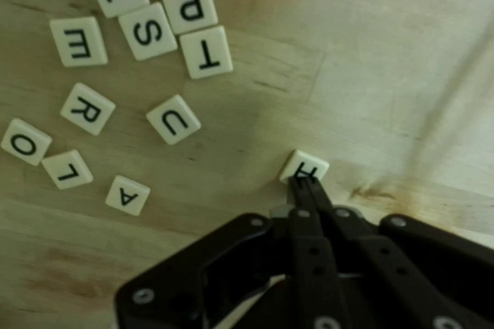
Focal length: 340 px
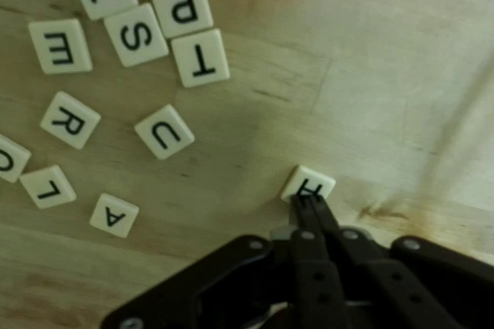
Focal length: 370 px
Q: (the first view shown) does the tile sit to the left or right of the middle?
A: left
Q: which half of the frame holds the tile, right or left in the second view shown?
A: left
